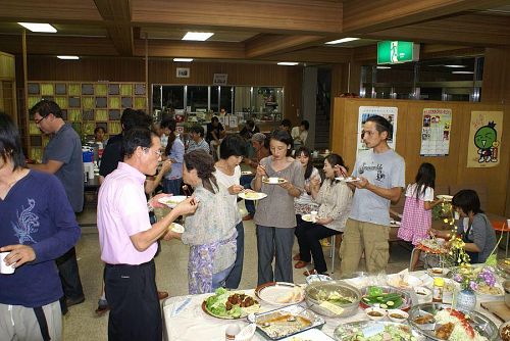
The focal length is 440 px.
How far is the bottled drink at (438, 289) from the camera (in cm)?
253.1
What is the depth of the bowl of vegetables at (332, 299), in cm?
240.4
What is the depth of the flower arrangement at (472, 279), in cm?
260.2
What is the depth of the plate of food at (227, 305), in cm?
234.6
